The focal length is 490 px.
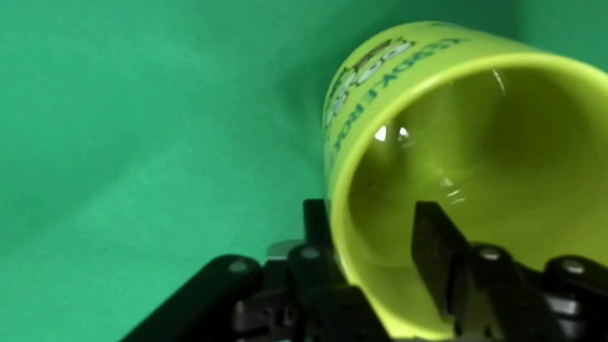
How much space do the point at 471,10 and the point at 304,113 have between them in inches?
3.17

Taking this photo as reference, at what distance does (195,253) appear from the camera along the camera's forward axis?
245mm

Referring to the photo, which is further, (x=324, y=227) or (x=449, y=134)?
(x=449, y=134)

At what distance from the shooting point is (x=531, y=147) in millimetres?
185

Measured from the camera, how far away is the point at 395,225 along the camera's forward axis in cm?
20.3

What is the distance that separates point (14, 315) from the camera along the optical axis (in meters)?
0.260

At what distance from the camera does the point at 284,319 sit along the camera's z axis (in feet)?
0.392

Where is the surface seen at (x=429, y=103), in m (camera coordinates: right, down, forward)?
(0.054, -0.029, 0.213)

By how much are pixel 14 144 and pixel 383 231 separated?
0.172m

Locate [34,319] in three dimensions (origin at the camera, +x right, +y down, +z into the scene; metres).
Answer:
(-0.147, 0.081, 0.261)

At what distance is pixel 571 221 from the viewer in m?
0.154

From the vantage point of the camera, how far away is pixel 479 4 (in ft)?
0.662

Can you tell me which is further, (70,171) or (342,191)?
(70,171)

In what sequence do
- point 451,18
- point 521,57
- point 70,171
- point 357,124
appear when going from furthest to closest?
point 70,171, point 451,18, point 357,124, point 521,57

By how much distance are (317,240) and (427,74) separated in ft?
0.174

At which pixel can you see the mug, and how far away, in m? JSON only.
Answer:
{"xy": [497, 154], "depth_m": 0.204}

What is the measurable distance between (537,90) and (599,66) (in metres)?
0.054

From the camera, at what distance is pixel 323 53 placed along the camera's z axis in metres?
0.209
